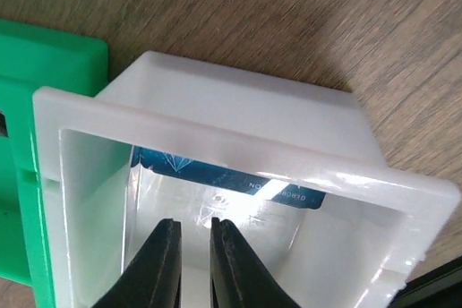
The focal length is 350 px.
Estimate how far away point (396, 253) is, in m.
0.099
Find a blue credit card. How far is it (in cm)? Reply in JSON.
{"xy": [166, 164], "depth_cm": 17.5}
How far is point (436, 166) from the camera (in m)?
0.167
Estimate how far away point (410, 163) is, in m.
0.170
